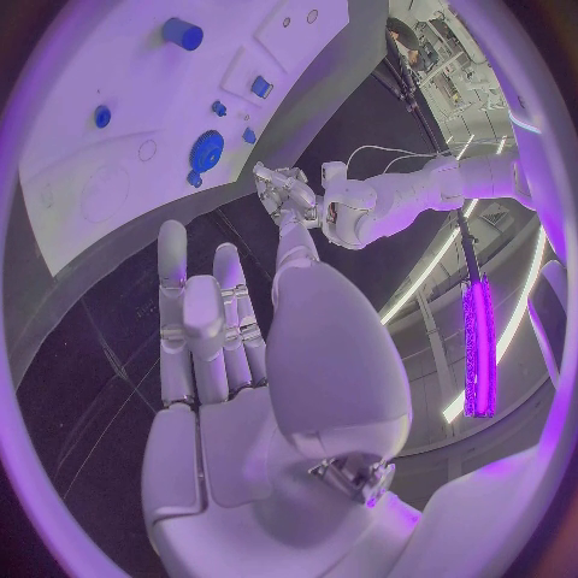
The actual distance between the gear located at (206, 149) and the point at (145, 222) is close to 0.13m.
Of the gear located at (206, 149) and the point at (148, 317), the camera is closer to the gear located at (206, 149).
The range from the camera to the point at (145, 222) is 0.20m.
The point at (395, 330) lies at roughly 2.57m from the camera.
The difference in camera distance, the point at (137, 267) minus the point at (207, 164), is 0.37m.
